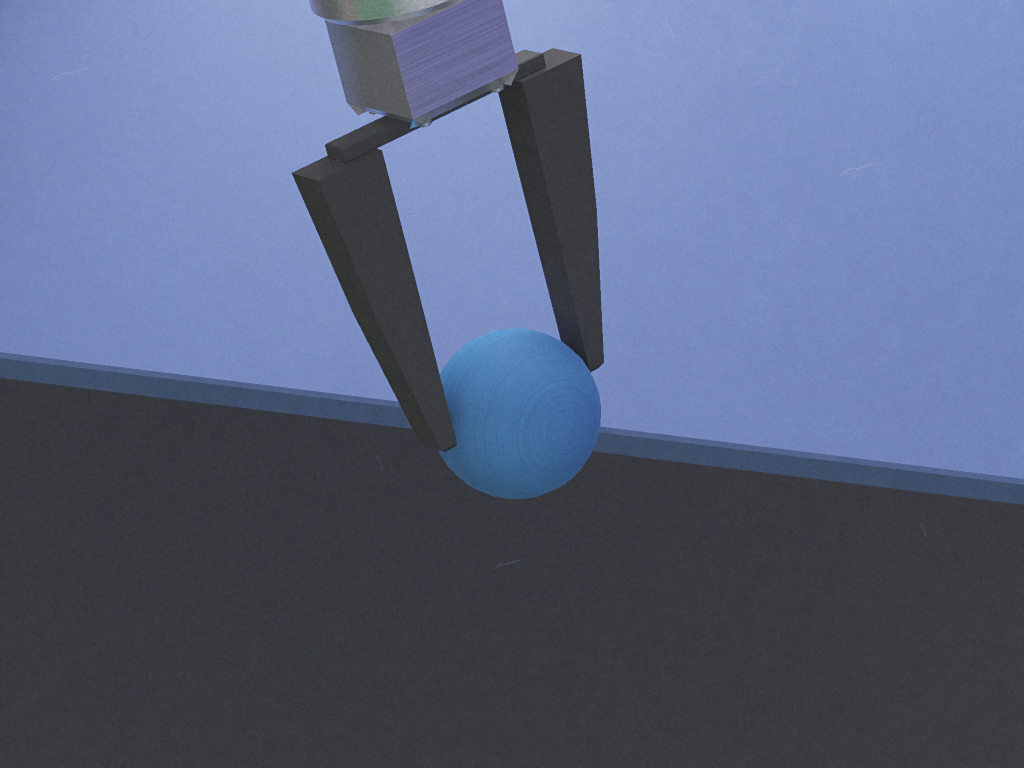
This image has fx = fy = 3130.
So how far away from us is the surface at (x=510, y=502) in this picture? (in m) Digits only.

2.06

Would you say the ball at (x=519, y=413) sits under 2.3 m away from the camera?

Yes

Give the 3D distance separating the ball at (x=519, y=413) and the surface at (x=845, y=765). (in m) Digits only.

0.87

State how much farther from the camera the surface at (x=997, y=667) is than the surface at (x=350, y=6). (in m) Digits only.

0.91

More than 1 m between the camera and the surface at (x=845, y=765)?

Yes

